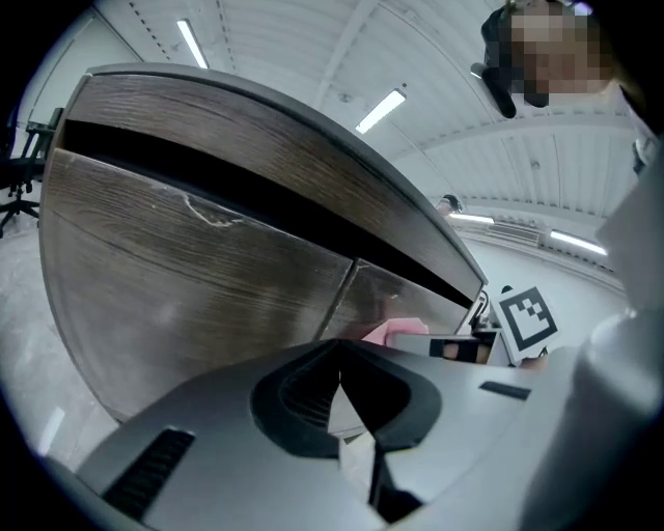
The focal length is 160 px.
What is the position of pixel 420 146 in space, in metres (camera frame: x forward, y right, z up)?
(2.146, 1.511, 2.076)

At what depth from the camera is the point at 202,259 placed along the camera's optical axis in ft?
0.318

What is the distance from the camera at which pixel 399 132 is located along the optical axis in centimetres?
190.1

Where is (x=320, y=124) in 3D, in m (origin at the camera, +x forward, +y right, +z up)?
(0.094, -0.011, 0.106)

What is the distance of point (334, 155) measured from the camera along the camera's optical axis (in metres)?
0.106

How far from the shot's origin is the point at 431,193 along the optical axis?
3.479 metres

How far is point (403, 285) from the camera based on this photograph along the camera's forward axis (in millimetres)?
184

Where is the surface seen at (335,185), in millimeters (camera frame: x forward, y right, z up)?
(114, 1, 63)

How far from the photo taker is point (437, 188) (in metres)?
3.107

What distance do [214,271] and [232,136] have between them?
99 millimetres

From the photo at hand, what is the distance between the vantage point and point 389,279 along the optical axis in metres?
0.172

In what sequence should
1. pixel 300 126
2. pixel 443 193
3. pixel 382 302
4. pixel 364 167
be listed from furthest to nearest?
pixel 443 193 > pixel 382 302 > pixel 364 167 > pixel 300 126

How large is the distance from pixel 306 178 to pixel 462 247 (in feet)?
0.801

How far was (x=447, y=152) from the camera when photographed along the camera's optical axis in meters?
1.960

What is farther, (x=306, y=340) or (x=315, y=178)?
(x=306, y=340)

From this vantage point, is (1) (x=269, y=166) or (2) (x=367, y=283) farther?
(2) (x=367, y=283)

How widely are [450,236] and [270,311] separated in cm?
23.9

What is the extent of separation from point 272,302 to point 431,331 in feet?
0.941

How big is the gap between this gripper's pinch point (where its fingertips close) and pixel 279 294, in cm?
6.5

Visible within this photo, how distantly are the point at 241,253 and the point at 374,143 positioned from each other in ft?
12.421

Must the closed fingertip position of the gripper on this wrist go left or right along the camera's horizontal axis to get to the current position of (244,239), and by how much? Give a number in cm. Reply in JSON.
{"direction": "left", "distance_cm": 7.4}

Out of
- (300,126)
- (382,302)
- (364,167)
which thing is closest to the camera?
(300,126)

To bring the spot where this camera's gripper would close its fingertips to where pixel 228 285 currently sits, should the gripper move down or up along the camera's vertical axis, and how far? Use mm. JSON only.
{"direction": "up", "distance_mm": 37}

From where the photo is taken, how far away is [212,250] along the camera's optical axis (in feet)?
0.322

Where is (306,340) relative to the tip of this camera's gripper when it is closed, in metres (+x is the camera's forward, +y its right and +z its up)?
(0.046, -0.038, -0.028)

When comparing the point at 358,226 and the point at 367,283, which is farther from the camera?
the point at 367,283

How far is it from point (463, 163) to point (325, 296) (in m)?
3.380
